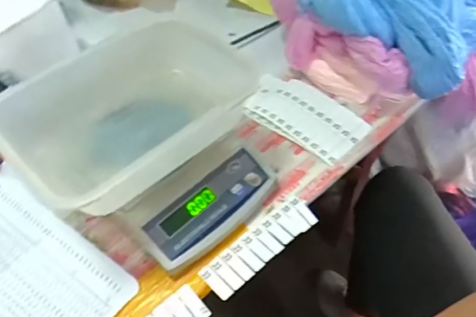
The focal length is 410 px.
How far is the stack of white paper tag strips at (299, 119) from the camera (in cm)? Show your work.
Edge pixels: (260, 79), (362, 140)
Real span ≈ 18.5 cm
Span in pixels = √((362 - 260)² + (140 - 79)²) = 119 px
Depth = focal length · real span / span in pixels = 410 · 18.5 / 119 = 63.7 cm
